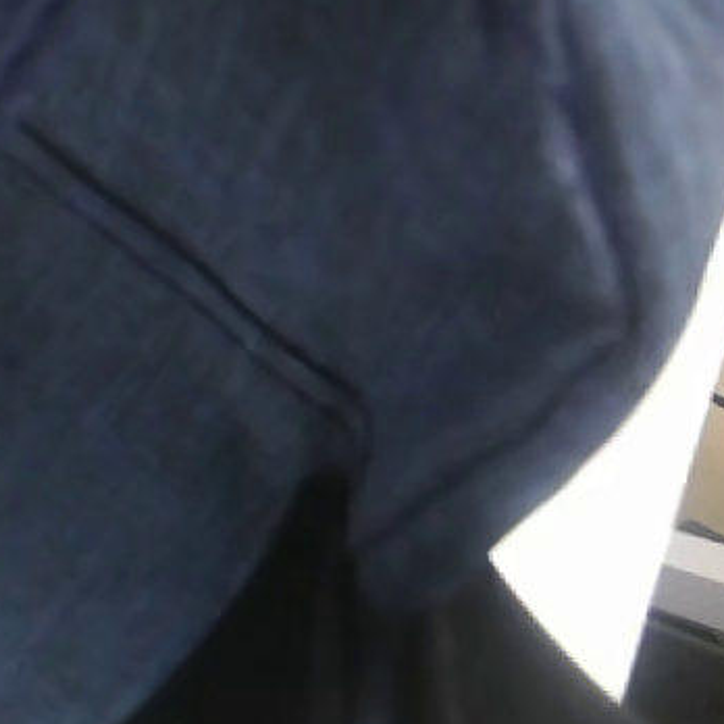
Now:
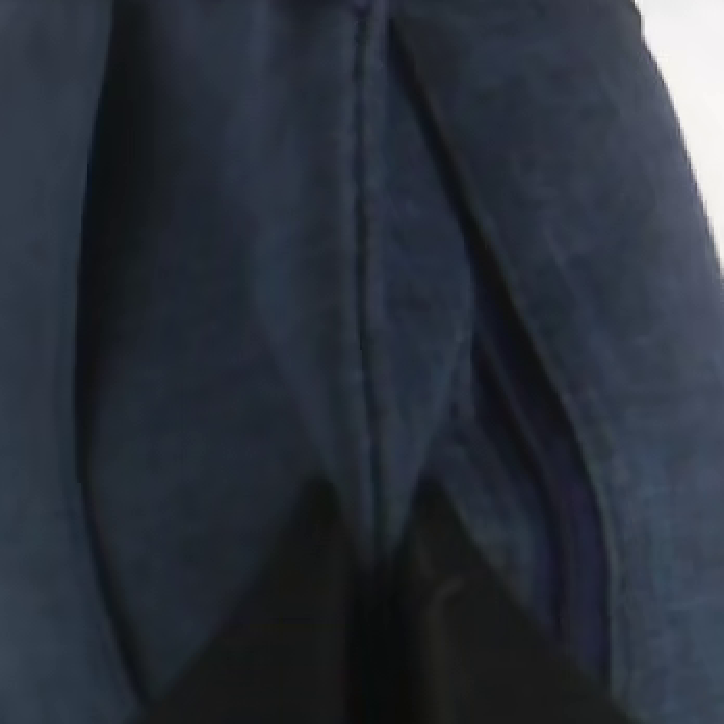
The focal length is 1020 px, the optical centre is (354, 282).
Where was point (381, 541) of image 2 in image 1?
on the gripper
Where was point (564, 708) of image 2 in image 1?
on the gripper
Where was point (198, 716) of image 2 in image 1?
on the gripper
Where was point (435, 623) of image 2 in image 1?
on the gripper
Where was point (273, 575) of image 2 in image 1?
on the gripper
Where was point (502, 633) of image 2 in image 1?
on the gripper
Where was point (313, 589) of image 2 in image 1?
on the gripper
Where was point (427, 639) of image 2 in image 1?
on the gripper
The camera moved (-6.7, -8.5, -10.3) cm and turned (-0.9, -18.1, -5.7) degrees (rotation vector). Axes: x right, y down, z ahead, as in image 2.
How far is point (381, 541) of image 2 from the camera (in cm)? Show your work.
Same point in image 1: it moves with the camera, so can't triangulate
Depth ≈ 10.1 cm
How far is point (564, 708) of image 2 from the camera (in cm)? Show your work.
Same point in image 1: it moves with the camera, so can't triangulate
Depth ≈ 7.4 cm
